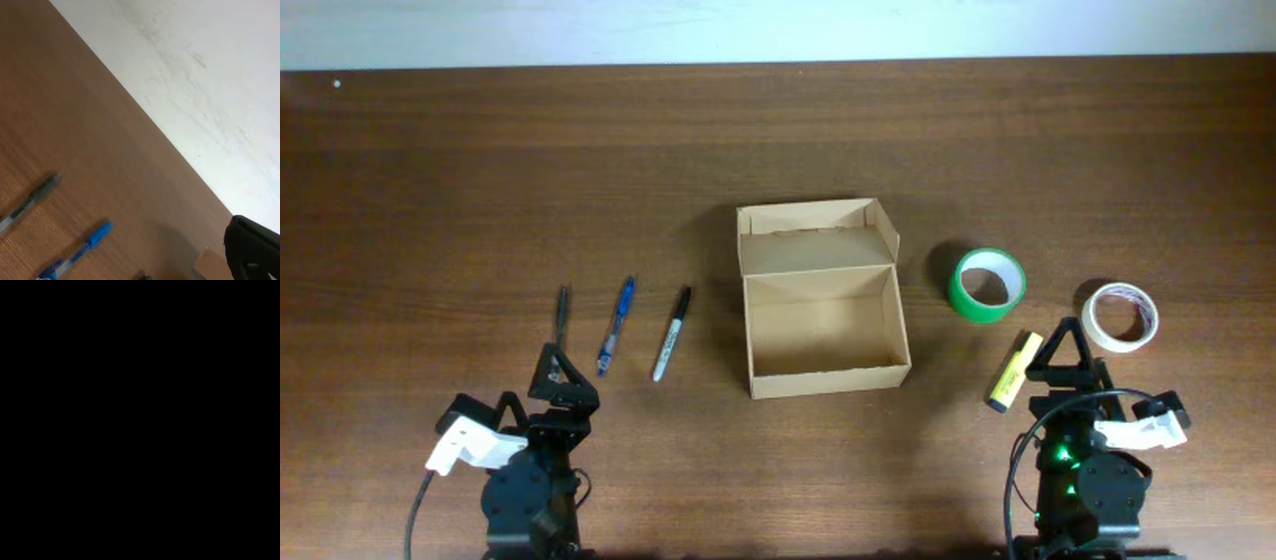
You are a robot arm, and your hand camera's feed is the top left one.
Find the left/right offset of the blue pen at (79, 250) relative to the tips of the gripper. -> Left 2.9 cm.
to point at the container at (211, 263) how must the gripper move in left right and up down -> Right 15.2 cm, down 24.8 cm.
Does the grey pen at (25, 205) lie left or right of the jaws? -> Left.
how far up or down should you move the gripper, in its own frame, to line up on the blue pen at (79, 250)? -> Down 15.3 cm.
